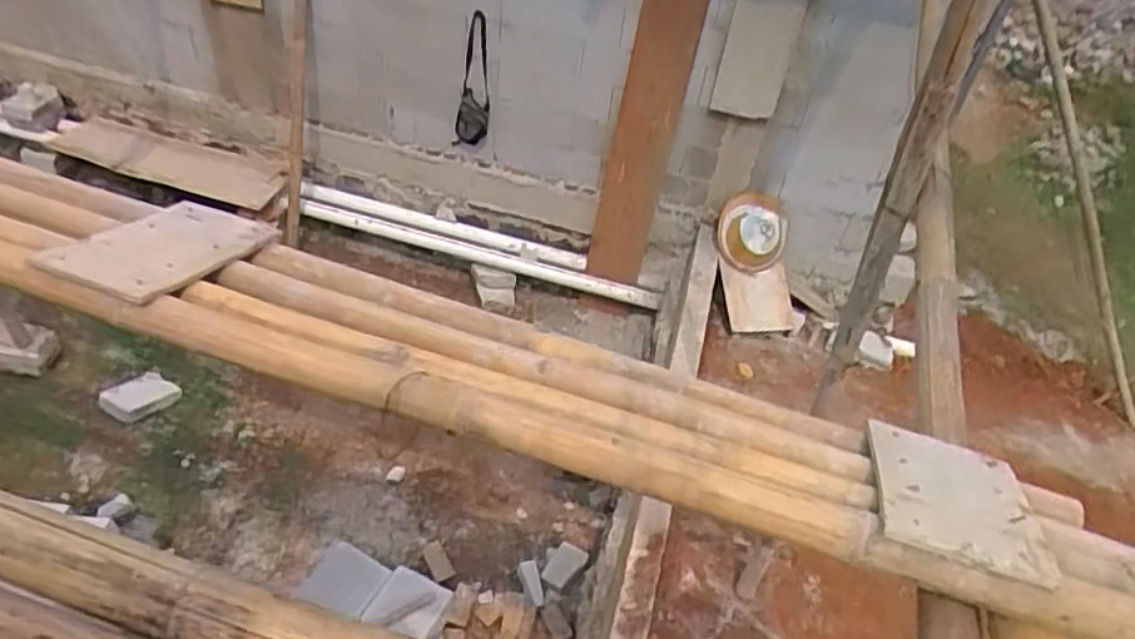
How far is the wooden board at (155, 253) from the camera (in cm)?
107.3
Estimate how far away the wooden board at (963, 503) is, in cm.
88.5
